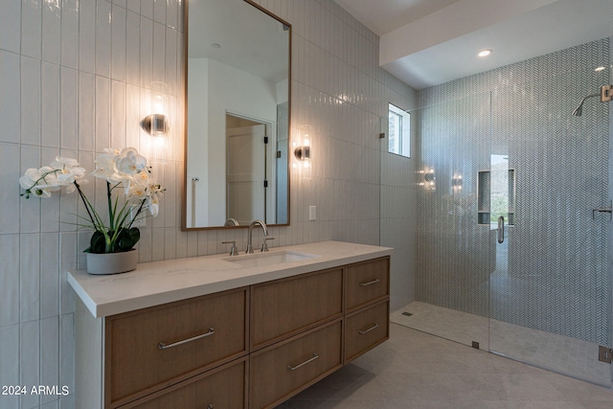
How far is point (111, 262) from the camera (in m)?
1.21
